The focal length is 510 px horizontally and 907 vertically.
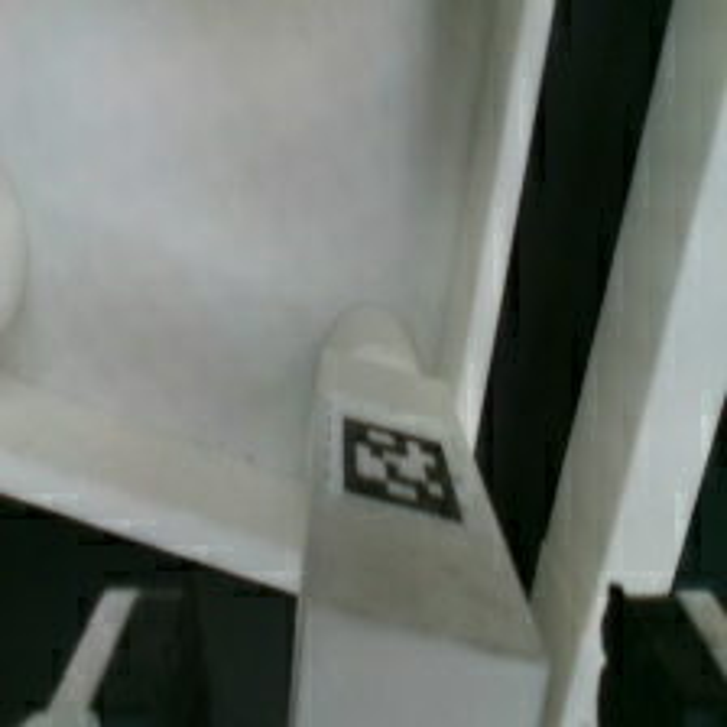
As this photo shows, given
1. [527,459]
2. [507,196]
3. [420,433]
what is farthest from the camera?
[527,459]

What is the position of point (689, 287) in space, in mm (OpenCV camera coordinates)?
(78, -10, 125)

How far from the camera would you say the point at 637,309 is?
0.455 ft

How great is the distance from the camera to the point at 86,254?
0.14m

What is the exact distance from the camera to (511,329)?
0.15 m

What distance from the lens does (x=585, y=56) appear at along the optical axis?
145mm

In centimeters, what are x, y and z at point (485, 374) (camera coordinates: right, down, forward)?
(2.9, 0.2, 12.7)

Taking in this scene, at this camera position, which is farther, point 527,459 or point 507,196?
point 527,459

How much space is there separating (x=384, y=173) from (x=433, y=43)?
0.078 feet

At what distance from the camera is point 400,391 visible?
11.2 cm

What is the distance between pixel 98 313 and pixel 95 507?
35 mm

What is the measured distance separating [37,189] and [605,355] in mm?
162

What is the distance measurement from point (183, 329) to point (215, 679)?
6.7cm

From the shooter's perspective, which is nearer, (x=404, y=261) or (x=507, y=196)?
(x=507, y=196)

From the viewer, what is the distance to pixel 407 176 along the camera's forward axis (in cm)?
14.7

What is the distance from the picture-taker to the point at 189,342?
0.492 ft

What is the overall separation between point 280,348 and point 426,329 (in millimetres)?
44

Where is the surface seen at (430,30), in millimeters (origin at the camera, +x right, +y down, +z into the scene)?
(17, -50, 141)

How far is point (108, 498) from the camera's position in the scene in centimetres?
12.9

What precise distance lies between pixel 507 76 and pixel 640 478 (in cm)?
6.7

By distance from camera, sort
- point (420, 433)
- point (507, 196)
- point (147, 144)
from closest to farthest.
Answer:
point (420, 433) < point (507, 196) < point (147, 144)

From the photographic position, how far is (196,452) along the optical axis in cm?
15.2
